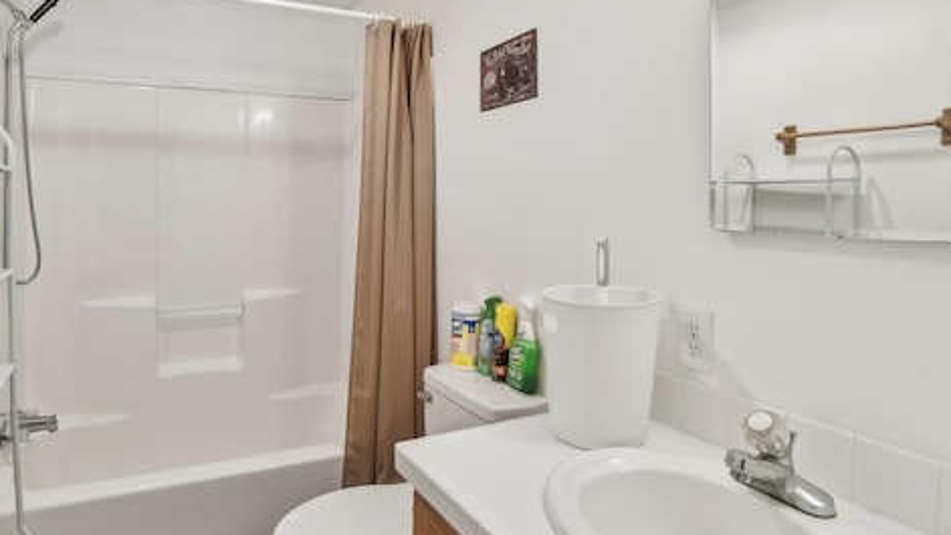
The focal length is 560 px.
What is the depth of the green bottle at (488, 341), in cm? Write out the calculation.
Opposite edges: (492, 295), (482, 374)
True size ≈ 23.1 cm
Size in the image = √((492 - 482)² + (374 - 295)²) = 80 px
Depth = focal length · true size / size in the image = 560 · 23.1 / 80 = 161.7 cm
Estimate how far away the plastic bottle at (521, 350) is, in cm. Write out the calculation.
Opposite edges: (527, 308), (522, 393)
True size ≈ 22.8 cm
Size in the image = √((527 - 522)² + (393 - 308)²) = 85 px
Depth = focal length · true size / size in the image = 560 · 22.8 / 85 = 150.2 cm
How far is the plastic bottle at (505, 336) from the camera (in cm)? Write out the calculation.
Opposite edges: (507, 301), (502, 380)
True size ≈ 22.6 cm
Size in the image = √((507 - 502)² + (380 - 301)²) = 79 px
Depth = focal length · true size / size in the image = 560 · 22.6 / 79 = 160.2 cm
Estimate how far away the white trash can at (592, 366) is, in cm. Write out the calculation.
Opposite edges: (597, 285), (597, 448)
True size ≈ 30.4 cm
Size in the image = 448 - 285 = 163 px
Depth = focal length · true size / size in the image = 560 · 30.4 / 163 = 104.4 cm
